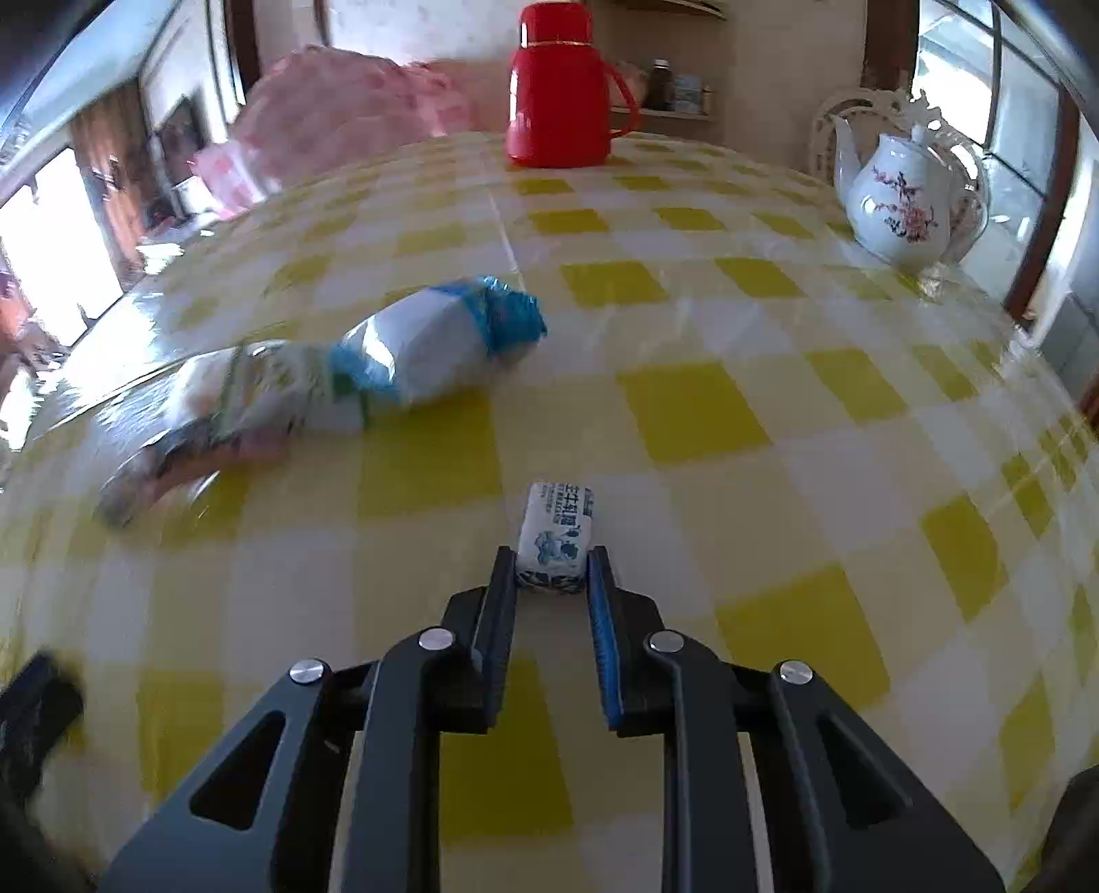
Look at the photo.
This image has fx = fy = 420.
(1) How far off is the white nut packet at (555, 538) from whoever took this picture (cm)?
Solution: approx. 12.0 centimeters
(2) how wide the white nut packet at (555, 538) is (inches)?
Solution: approx. 0.8 inches
